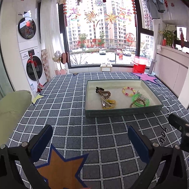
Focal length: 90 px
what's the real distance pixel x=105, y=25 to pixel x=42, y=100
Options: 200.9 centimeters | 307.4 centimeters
200.9 centimeters
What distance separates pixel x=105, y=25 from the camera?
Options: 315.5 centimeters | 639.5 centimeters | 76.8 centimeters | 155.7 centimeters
155.7 centimeters
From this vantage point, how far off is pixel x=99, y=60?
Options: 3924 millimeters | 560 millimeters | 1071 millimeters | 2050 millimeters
2050 millimeters
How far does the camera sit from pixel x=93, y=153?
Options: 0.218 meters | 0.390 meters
0.218 meters
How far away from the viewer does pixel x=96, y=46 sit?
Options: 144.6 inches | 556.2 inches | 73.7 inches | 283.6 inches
73.7 inches
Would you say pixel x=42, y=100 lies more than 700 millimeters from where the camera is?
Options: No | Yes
No
